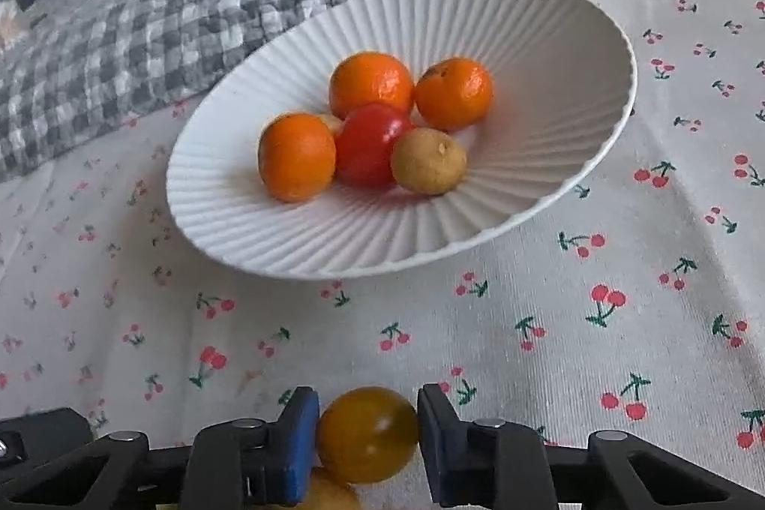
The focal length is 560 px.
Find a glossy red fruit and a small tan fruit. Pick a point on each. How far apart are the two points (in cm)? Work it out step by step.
Glossy red fruit: at (370, 130), depth ≈ 22.7 cm
Small tan fruit: at (429, 163), depth ≈ 20.8 cm
Offset across the image ≈ 2.8 cm
Depth offset = 22.7 - 20.8 = 1.9 cm
Distance = √(offset across the image² + depth offset²) = √(2.8² + 1.9²) = 3.4 cm
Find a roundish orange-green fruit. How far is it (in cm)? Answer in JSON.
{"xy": [367, 438], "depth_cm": 12.6}
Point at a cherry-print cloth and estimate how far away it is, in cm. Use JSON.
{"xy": [750, 292], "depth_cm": 16.1}
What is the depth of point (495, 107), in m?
0.250
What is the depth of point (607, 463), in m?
0.077
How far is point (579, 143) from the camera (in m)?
0.181
